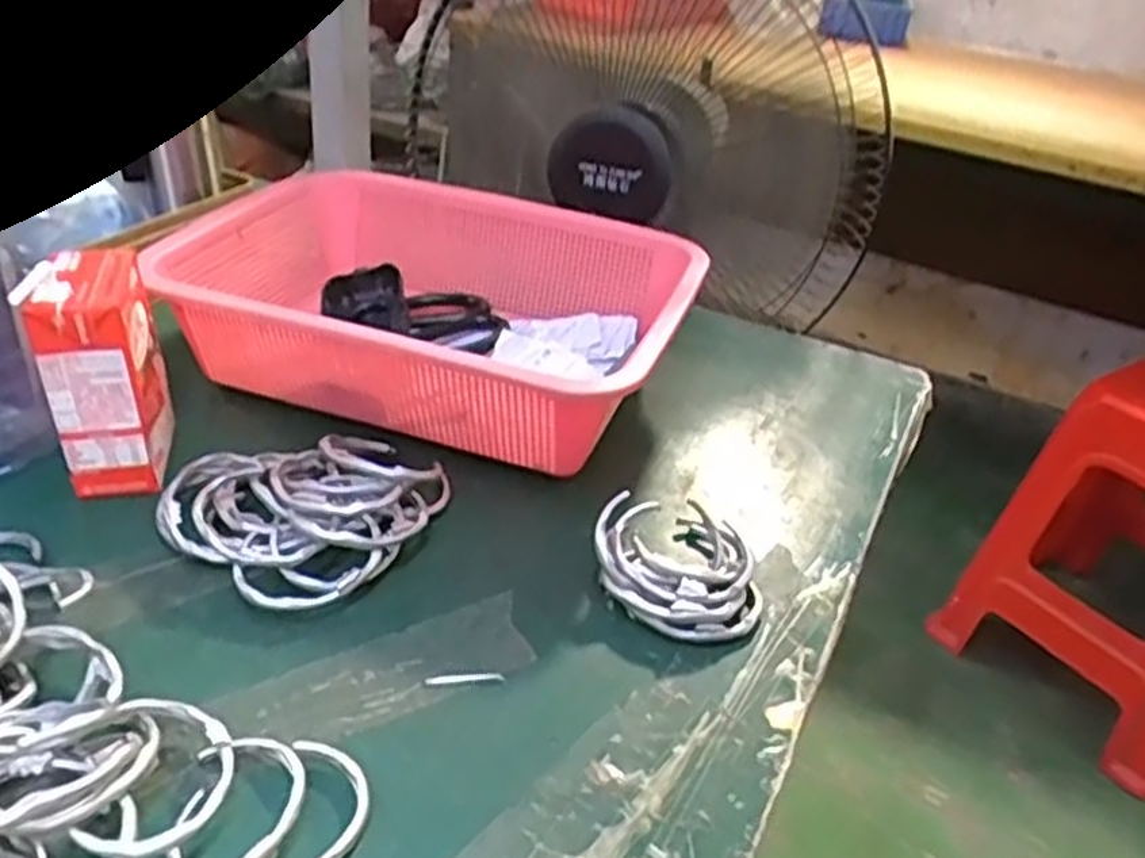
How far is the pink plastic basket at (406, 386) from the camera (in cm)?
57.5
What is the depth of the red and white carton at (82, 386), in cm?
46.3
